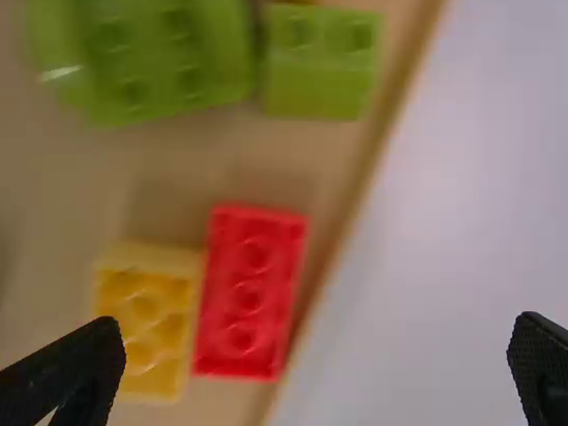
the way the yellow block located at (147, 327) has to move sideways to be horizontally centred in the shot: right.
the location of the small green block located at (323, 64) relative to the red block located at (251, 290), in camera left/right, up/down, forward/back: 26 mm right, 74 mm up and 29 mm back
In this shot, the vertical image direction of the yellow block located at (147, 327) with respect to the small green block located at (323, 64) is down.
